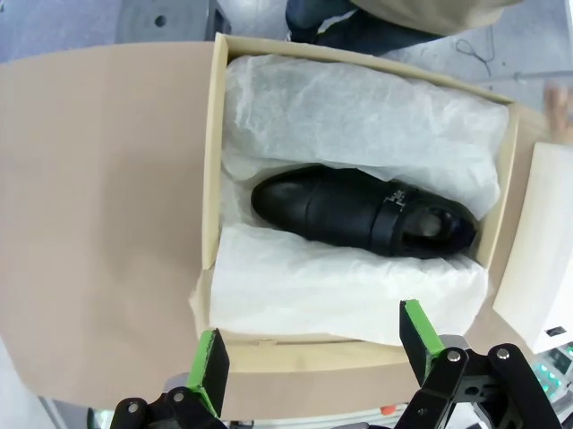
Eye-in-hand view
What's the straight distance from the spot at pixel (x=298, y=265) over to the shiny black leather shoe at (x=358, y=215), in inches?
3.2 inches
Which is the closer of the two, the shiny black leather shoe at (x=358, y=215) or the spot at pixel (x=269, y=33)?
the shiny black leather shoe at (x=358, y=215)
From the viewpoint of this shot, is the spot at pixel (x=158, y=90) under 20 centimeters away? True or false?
false
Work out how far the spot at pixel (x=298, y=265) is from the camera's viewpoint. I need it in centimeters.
31.5 centimeters
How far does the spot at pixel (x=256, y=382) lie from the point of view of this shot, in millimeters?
496 millimeters
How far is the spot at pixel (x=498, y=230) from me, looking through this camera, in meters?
0.324 meters
